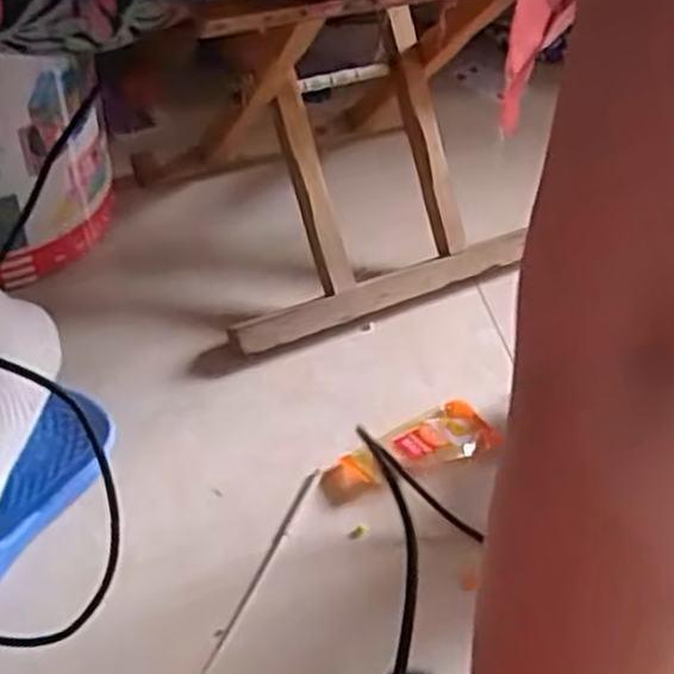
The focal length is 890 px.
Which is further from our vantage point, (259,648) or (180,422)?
(180,422)

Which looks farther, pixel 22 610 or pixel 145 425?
pixel 145 425

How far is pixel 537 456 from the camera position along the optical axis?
0.960 feet

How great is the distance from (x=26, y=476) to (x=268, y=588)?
6.77 inches

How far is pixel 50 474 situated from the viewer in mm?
575

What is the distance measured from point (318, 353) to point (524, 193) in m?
0.389

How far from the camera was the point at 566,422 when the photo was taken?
0.914 feet

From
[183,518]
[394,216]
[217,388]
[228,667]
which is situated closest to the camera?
[228,667]

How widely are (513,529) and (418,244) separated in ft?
2.109

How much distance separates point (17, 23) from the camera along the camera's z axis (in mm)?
377

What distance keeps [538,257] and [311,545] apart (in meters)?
0.359

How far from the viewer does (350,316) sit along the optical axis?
70.7 cm

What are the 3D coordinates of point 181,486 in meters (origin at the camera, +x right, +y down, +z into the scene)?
(-0.104, 0.101, 0.599)

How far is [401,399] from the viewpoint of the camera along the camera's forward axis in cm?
67.9

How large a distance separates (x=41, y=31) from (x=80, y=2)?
22 millimetres

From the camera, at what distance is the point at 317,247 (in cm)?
70.1

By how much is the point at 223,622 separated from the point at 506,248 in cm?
41.1

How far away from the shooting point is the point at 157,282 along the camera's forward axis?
0.782 metres

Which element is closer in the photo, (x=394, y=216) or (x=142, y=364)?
(x=142, y=364)

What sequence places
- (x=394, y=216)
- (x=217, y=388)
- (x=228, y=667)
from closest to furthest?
1. (x=228, y=667)
2. (x=217, y=388)
3. (x=394, y=216)

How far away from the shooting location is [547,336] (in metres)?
0.276

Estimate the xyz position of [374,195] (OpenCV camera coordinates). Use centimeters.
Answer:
(4.0, -14.9, 93.1)

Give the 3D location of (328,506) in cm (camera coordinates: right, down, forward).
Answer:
(-0.6, 11.5, 60.0)
